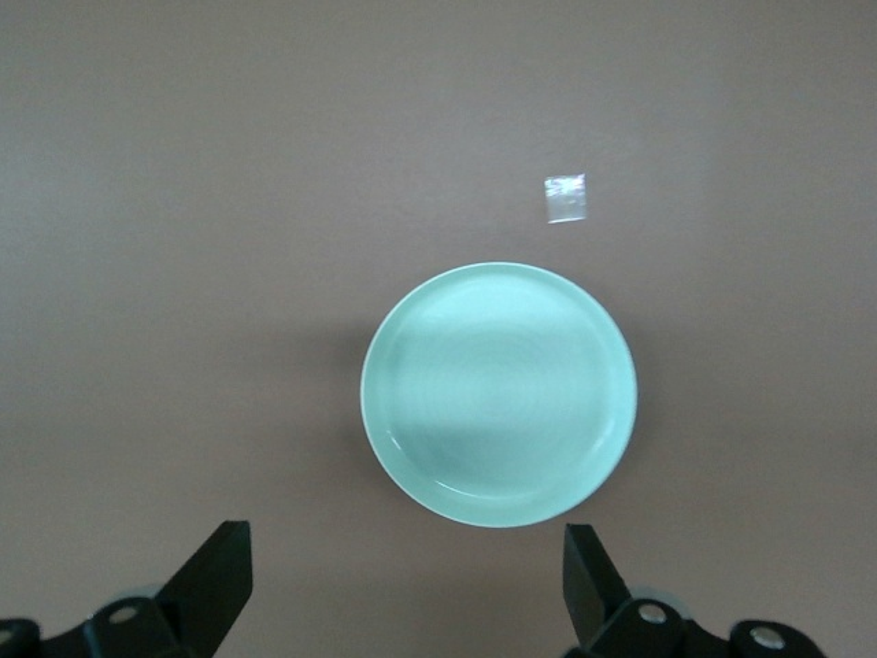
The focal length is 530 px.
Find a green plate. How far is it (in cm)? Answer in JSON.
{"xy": [498, 394], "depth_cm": 37.1}
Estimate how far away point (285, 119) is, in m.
0.356
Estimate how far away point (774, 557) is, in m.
0.375
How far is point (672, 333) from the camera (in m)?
0.359
